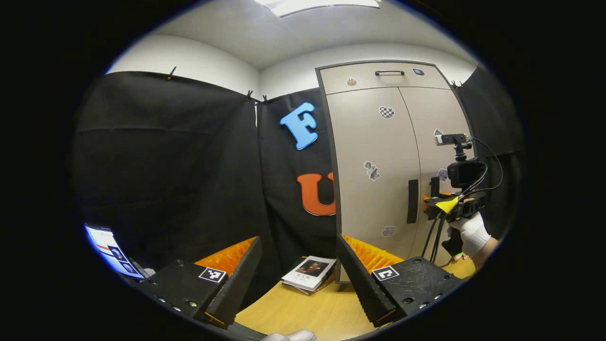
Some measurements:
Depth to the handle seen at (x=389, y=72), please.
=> The distance from the camera to the handle seen at (x=389, y=72) comes out to 336 millimeters.
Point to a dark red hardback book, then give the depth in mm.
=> This photo doesn't show any dark red hardback book.
